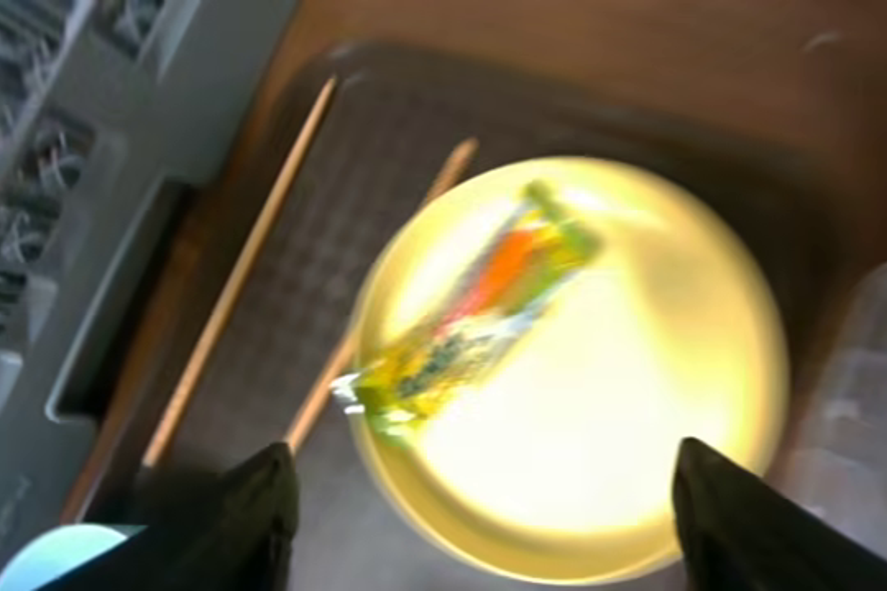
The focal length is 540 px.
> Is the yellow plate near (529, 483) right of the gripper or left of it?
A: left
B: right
B
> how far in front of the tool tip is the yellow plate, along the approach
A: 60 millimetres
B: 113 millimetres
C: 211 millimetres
B
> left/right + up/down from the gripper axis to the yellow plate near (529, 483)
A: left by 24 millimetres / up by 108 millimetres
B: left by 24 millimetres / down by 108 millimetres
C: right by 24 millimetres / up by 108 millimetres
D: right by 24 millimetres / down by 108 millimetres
D
